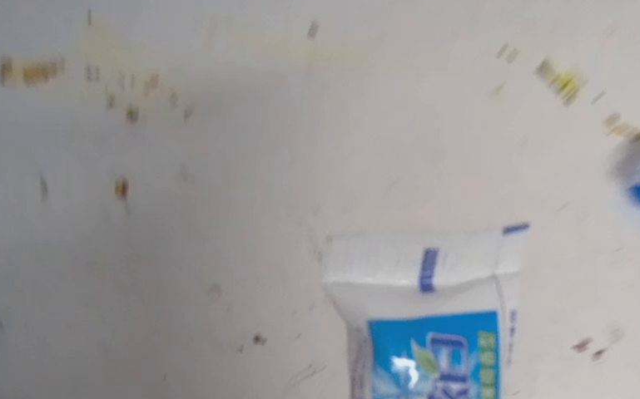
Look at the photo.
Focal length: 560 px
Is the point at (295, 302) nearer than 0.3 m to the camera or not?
yes
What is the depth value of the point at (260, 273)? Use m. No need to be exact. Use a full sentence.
The z-distance from the camera to the point at (260, 273) is 0.16 m.
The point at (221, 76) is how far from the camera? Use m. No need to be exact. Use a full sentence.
The distance from the camera to the point at (221, 76) is 0.17 m.
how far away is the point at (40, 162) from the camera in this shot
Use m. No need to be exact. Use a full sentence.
The distance between the lens and the point at (40, 162) is 0.16 m.
